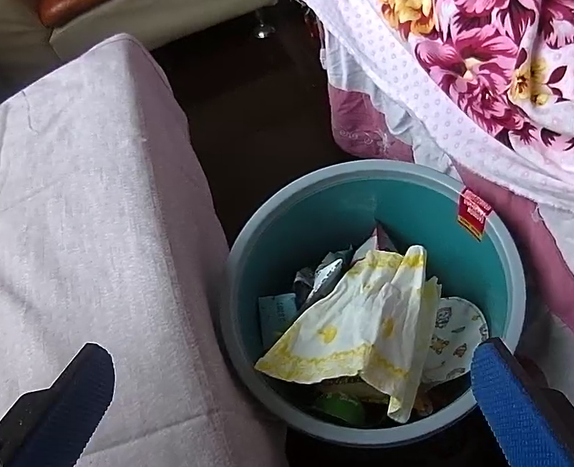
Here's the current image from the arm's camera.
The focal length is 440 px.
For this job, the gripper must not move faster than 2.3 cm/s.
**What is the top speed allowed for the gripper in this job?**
The top speed allowed is 2.3 cm/s.

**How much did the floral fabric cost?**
Can't tell from the photo.

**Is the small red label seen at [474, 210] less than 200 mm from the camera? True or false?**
False

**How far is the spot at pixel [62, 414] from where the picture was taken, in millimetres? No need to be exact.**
Roughly 79 mm

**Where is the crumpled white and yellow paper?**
Inside the round teal container.

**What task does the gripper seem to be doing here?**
It seems to be dropping rubbish into a bin or picking some out.

